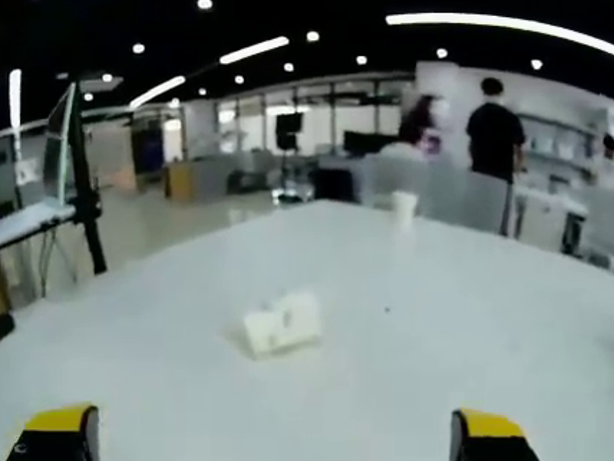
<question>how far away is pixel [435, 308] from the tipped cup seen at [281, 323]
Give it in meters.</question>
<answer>0.249</answer>
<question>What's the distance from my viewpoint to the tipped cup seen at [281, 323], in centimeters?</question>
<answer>30.5</answer>
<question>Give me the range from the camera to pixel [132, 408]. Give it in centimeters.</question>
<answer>21.9</answer>
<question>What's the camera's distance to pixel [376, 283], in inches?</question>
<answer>19.5</answer>
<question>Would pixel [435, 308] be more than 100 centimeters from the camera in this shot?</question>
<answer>no</answer>
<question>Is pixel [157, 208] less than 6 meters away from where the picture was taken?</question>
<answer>yes</answer>
